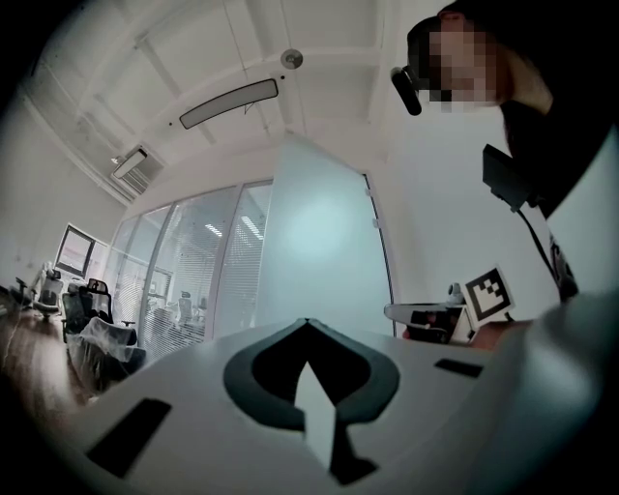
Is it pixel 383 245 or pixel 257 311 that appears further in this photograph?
pixel 383 245

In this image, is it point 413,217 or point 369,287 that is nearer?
point 369,287

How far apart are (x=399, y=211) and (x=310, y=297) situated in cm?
109.1

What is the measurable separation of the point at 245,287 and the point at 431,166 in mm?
1758

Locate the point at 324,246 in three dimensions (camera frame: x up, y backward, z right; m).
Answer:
(0.000, -0.747, 0.077)

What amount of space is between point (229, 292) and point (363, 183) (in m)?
1.569

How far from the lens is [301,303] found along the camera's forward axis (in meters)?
0.568

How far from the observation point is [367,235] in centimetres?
103.4

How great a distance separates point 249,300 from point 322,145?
75.94 inches

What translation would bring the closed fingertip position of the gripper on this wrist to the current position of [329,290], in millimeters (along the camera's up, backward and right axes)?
(-159, -565, 87)

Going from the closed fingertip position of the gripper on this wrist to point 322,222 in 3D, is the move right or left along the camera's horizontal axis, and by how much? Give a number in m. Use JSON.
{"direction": "right", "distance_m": 0.064}

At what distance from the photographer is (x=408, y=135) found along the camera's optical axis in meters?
1.066

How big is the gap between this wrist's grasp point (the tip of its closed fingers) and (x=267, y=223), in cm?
53.5

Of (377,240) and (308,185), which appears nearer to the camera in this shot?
(308,185)

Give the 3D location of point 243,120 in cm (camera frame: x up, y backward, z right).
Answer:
(207.9, -183.6, -109.1)

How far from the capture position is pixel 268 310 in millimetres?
479

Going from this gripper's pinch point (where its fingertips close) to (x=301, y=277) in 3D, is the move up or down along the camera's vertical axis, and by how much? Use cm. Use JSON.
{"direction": "down", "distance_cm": 8.1}

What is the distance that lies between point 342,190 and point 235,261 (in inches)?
40.96

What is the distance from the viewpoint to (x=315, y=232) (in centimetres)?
74.1

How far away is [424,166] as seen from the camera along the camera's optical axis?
938mm

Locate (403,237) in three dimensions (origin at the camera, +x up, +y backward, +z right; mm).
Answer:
(70, -1049, 755)

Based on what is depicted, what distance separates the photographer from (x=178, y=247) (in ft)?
4.271

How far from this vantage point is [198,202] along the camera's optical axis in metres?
1.523

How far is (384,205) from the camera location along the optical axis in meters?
1.191

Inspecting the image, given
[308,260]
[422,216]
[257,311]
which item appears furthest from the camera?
[422,216]

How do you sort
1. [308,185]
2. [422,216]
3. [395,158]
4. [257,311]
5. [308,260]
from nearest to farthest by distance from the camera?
[257,311] → [308,260] → [308,185] → [422,216] → [395,158]

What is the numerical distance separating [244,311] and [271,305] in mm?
668
